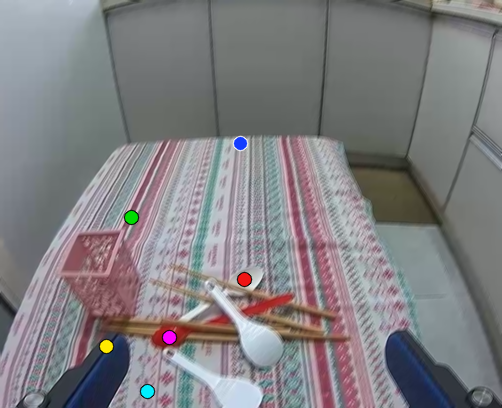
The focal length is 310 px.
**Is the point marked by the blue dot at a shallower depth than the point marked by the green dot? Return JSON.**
{"value": false}

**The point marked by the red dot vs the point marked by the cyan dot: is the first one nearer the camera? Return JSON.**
{"value": false}

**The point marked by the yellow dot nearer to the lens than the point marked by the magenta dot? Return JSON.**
{"value": true}

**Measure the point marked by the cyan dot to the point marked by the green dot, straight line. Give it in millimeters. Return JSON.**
{"value_mm": 339}

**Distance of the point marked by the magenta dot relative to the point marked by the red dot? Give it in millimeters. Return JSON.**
{"value_mm": 128}

